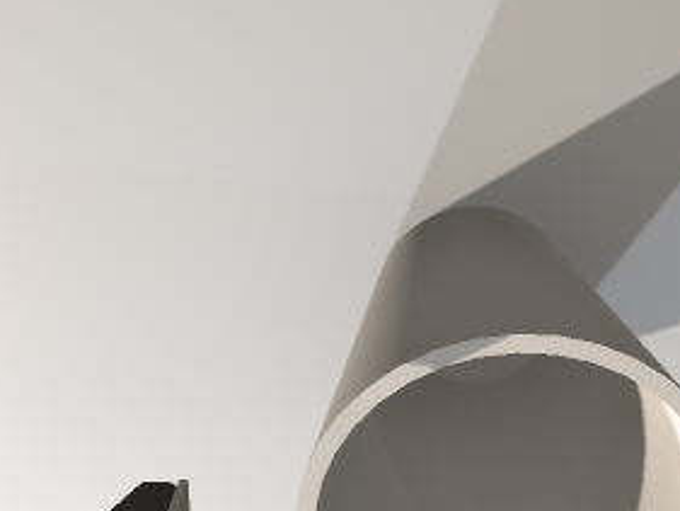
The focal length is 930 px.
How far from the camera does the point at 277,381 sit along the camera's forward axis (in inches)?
9.54

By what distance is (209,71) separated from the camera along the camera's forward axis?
0.216 metres

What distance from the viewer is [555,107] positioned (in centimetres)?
21.3

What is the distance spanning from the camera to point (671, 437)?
0.512 feet

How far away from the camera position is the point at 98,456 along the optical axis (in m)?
0.253

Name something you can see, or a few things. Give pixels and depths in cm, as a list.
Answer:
- cup (504, 475): 20.1 cm
